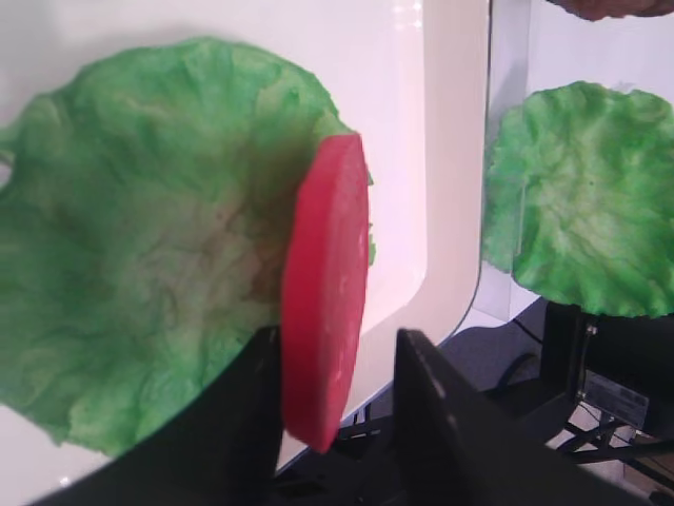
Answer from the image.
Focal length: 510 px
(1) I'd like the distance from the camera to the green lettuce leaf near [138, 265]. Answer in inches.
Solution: 5.2 in
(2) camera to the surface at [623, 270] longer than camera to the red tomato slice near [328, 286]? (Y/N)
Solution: Y
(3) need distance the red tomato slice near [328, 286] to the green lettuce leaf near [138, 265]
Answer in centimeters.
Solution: 5.7 cm
